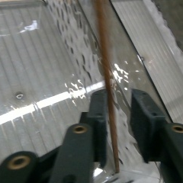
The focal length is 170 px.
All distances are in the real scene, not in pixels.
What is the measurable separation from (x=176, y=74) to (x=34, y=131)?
24.5 centimetres

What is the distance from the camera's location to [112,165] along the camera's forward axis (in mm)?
187

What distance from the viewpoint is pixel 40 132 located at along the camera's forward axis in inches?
7.29

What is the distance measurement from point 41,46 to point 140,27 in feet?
0.579

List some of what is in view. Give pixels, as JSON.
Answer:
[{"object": "chopstick", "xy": [106, 69]}]

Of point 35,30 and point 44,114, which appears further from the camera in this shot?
point 35,30

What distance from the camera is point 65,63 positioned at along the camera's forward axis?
0.220 m

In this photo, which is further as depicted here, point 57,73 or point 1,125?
point 57,73

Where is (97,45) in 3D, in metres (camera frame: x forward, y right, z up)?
(0.158, 0.006, 0.044)

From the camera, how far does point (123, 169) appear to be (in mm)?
184

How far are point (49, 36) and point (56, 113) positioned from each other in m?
0.106

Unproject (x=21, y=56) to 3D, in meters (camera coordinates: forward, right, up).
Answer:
(0.206, -0.083, 0.042)

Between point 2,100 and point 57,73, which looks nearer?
point 2,100

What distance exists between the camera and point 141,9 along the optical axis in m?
0.306

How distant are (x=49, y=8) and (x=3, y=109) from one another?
5.94 inches

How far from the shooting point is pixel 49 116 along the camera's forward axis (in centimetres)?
19.3

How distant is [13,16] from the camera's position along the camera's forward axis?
221mm

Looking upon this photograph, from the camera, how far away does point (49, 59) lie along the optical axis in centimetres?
21.6
